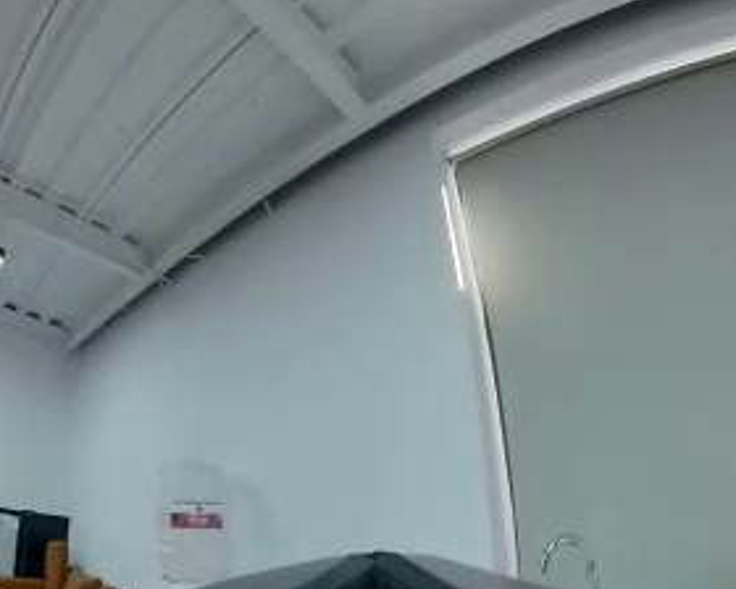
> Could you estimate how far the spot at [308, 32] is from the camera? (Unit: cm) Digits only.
144
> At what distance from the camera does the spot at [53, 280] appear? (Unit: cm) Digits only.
292
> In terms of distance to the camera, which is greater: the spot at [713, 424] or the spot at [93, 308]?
spot at [93, 308]
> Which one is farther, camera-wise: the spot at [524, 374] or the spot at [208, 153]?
spot at [208, 153]
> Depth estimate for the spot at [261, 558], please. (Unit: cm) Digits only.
127
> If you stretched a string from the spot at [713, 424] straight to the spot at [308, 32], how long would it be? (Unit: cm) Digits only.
187
